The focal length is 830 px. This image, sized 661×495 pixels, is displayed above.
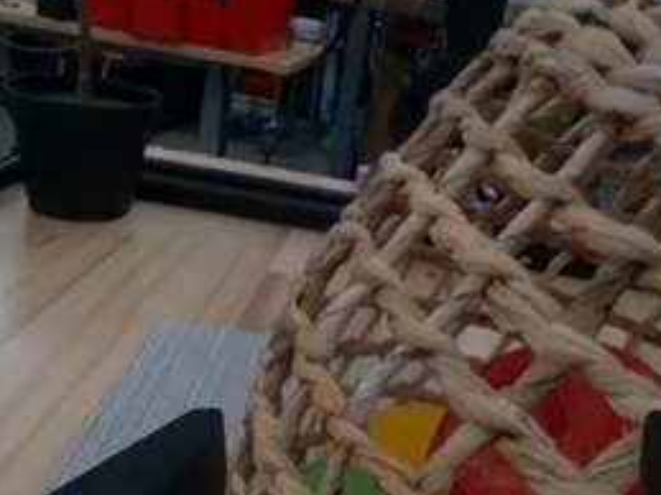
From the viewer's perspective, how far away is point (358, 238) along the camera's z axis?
197mm

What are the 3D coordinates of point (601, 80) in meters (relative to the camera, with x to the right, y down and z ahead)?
(0.052, -0.032, 0.160)

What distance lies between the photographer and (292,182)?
33.48 inches

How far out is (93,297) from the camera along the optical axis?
568mm

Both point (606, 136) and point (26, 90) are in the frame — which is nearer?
point (606, 136)

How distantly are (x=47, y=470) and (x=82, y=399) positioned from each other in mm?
66

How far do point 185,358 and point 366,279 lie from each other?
341mm

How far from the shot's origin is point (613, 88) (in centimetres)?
15.2

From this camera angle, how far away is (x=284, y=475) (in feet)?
0.558

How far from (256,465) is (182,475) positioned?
0.306ft

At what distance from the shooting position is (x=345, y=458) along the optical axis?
16.2 cm

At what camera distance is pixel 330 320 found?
0.603 ft

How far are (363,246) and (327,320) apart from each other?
0.020 meters

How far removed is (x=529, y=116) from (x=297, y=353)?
0.072 meters

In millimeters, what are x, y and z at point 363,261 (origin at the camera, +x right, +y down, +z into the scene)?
(8, 3, 184)

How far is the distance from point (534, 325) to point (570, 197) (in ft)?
0.086

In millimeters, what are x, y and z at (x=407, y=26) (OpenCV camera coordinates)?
(255, -717, 2752)

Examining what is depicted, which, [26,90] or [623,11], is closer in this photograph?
[623,11]

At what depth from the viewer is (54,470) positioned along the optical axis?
38.0 cm

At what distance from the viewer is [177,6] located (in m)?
2.396
